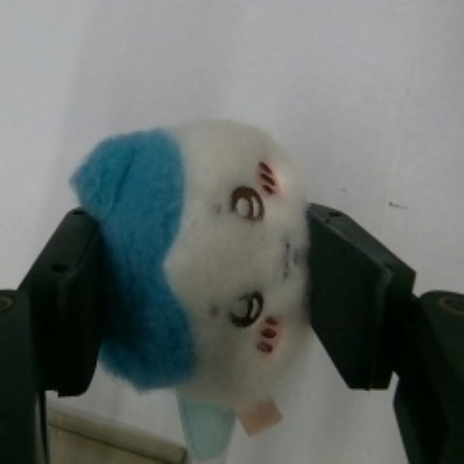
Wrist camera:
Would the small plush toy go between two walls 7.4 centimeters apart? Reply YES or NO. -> YES
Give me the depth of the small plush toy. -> Around 7.1 centimeters
